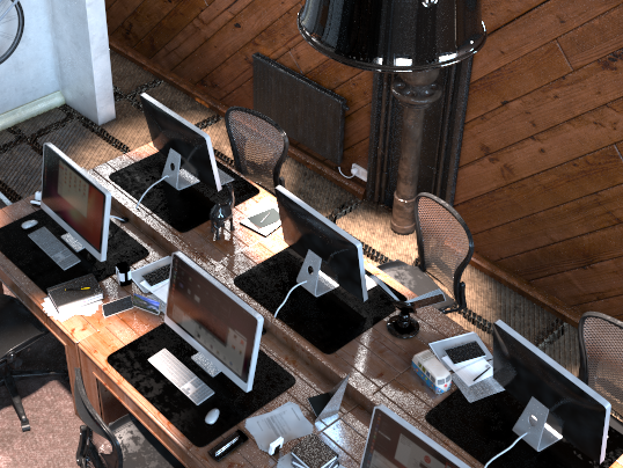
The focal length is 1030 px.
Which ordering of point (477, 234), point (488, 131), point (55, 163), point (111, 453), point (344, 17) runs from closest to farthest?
point (344, 17)
point (111, 453)
point (55, 163)
point (488, 131)
point (477, 234)

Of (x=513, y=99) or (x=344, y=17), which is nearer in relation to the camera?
(x=344, y=17)

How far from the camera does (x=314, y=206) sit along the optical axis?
26.5 feet

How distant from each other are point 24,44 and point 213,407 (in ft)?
14.5

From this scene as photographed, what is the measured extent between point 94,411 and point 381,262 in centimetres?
307

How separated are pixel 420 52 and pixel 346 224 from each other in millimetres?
5677

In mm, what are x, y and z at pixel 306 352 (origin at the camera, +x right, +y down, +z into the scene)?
(-29, 650, 5725)

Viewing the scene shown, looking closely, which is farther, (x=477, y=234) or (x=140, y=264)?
(x=477, y=234)

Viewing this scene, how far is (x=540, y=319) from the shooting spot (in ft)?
23.5

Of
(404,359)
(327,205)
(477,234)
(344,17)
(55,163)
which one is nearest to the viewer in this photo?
(344,17)

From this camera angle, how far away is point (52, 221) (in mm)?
6647

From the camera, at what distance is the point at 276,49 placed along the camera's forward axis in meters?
8.19

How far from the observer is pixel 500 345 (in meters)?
5.29

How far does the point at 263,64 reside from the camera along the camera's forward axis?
27.1ft

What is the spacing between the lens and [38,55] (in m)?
8.75

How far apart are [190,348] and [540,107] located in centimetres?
268

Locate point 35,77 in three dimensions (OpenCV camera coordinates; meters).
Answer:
(-2.40, -1.36, 8.84)

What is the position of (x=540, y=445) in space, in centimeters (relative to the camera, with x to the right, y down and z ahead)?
(117, 107, 534)

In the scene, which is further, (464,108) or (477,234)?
(477,234)

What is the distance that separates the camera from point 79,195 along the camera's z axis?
6.21 meters

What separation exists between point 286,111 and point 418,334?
294 centimetres

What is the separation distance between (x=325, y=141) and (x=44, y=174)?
2469 mm

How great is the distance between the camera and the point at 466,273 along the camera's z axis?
751 centimetres
